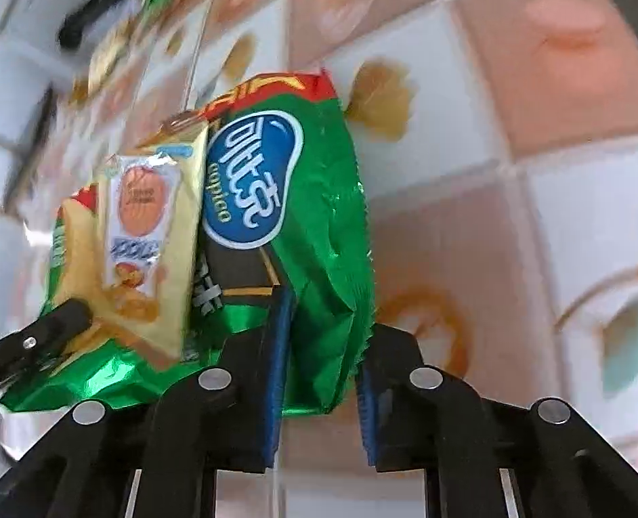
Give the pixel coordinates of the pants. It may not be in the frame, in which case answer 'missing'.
missing
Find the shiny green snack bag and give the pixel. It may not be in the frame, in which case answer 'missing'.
[311, 227]
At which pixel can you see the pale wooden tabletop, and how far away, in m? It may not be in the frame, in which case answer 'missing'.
missing
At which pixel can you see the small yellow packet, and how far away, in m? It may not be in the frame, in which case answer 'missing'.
[148, 227], 0.143 meters
